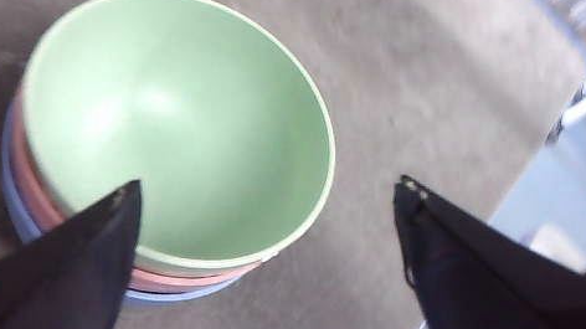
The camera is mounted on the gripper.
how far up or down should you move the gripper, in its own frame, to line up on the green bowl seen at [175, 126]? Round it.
down 8 cm
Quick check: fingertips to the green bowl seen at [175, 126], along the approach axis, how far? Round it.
21 cm
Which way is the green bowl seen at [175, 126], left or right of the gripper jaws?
left
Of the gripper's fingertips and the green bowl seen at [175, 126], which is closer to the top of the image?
the green bowl seen at [175, 126]
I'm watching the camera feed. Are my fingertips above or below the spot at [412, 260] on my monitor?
above
